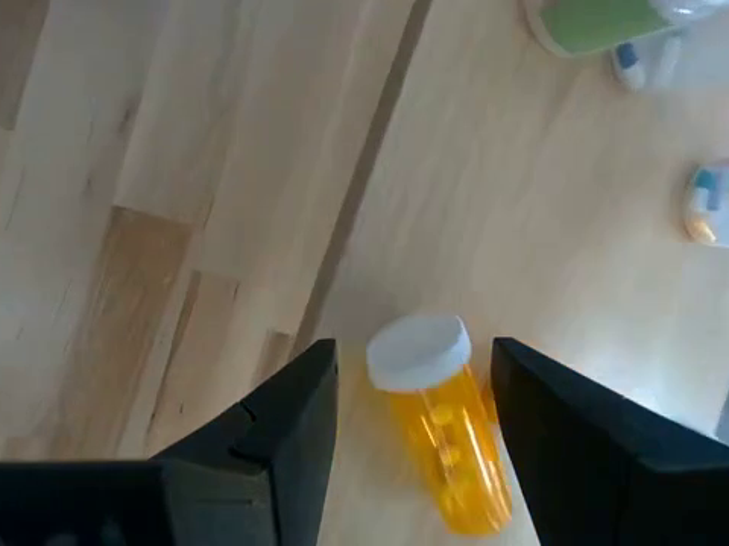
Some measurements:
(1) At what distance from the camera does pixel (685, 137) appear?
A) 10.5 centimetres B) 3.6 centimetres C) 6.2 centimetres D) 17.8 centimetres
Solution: D
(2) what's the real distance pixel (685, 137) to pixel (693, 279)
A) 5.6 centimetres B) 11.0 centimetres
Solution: A
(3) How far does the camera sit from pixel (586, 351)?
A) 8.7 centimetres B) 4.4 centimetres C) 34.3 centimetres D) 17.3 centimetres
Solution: D
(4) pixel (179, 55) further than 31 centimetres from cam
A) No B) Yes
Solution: A
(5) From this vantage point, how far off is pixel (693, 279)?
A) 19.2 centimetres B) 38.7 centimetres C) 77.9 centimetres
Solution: A
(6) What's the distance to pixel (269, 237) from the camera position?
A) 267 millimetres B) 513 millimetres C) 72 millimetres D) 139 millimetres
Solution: A
